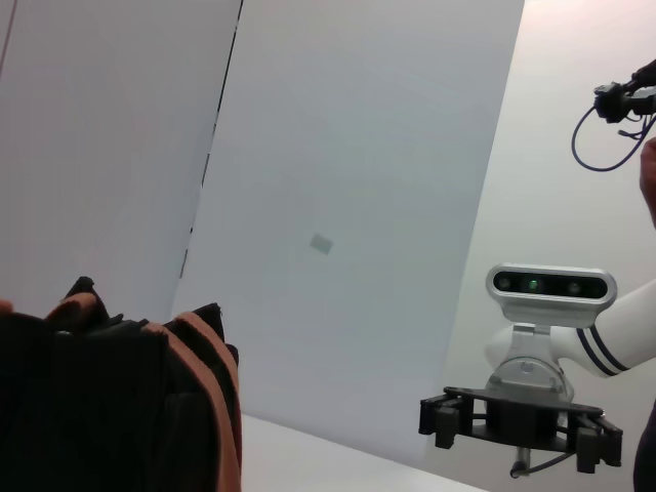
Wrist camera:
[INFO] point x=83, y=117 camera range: 66 cm
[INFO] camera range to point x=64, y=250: 67 cm
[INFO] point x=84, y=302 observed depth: 40 cm
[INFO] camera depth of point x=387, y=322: 82 cm
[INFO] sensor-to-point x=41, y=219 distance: 63 cm
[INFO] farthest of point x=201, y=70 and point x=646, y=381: point x=646, y=381
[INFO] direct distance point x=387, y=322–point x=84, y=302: 48 cm
